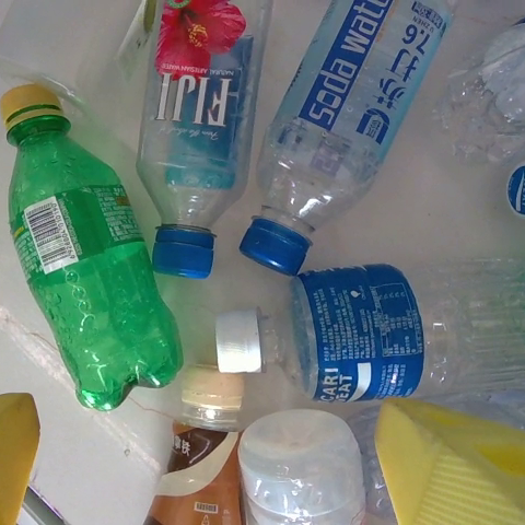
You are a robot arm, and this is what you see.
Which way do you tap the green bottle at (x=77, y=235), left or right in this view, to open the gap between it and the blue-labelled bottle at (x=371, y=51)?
Left
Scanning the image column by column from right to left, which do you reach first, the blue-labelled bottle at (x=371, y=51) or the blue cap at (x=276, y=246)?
The blue-labelled bottle
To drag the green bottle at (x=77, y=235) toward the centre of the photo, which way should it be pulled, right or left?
Right
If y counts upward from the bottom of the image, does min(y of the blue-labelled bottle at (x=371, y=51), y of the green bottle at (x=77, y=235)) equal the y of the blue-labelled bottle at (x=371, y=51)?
No
